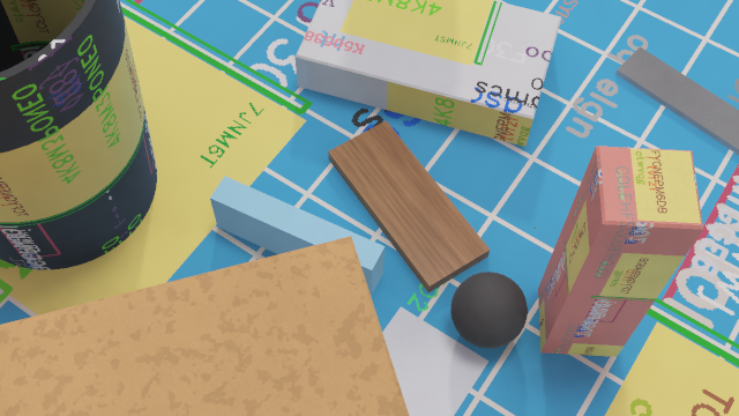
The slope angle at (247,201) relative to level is 0 degrees.
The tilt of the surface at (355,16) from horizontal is 0 degrees.
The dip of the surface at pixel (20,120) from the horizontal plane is 88 degrees.
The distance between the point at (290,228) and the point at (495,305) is 0.078m.
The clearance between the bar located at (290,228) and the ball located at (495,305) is 0.029m.
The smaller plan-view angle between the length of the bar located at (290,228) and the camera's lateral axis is 26 degrees.
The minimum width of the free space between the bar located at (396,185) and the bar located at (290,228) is 0.010m.
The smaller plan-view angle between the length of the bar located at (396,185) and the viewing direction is 35 degrees.
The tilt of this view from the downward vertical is 30 degrees.
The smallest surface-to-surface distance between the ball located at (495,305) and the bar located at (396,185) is 0.009m.
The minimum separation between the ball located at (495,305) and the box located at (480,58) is 0.067m.
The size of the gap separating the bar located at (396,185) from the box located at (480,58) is 0.009m.
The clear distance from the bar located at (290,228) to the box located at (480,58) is 0.063m.
